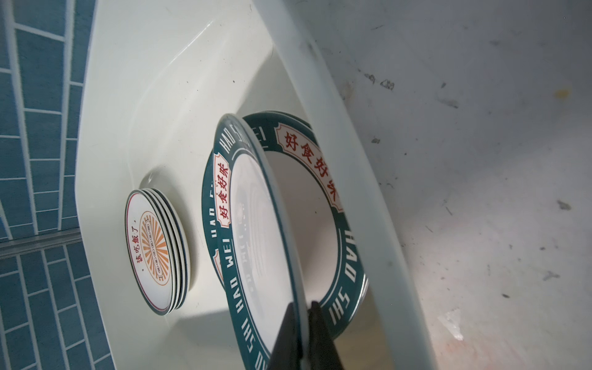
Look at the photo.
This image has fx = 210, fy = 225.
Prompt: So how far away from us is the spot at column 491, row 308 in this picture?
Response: 4.5 inches

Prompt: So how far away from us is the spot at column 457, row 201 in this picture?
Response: 4.6 inches

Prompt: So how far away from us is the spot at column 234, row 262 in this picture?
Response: 7.8 inches

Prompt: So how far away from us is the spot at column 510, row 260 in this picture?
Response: 4.2 inches

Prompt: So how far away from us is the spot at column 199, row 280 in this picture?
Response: 11.9 inches

